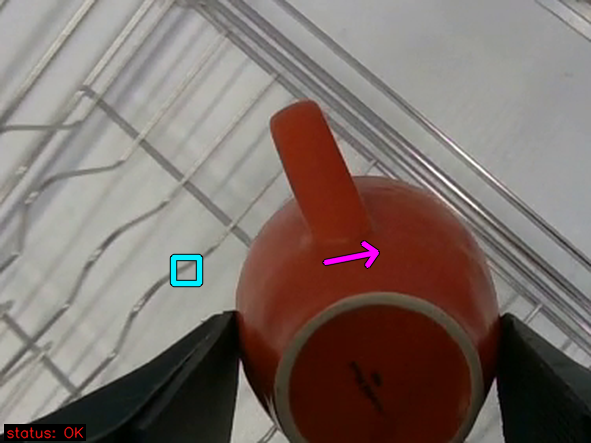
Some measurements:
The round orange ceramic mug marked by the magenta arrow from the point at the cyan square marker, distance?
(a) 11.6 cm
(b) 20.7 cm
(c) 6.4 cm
b
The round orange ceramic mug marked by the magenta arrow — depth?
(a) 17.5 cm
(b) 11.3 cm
b
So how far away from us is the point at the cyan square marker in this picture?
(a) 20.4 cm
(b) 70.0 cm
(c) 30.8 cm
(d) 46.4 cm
c
